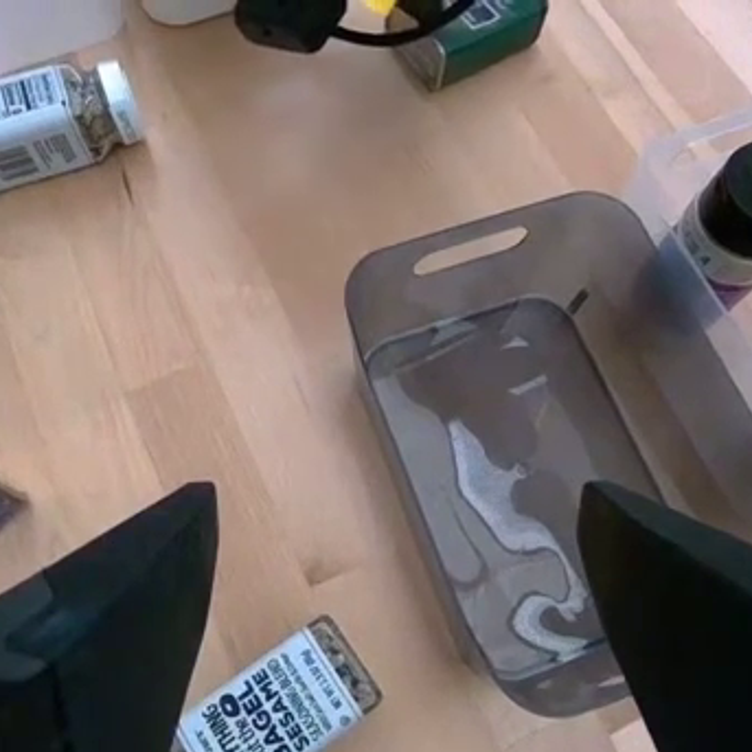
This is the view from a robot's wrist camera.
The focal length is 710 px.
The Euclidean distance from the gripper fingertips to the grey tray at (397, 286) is 9.3 inches.
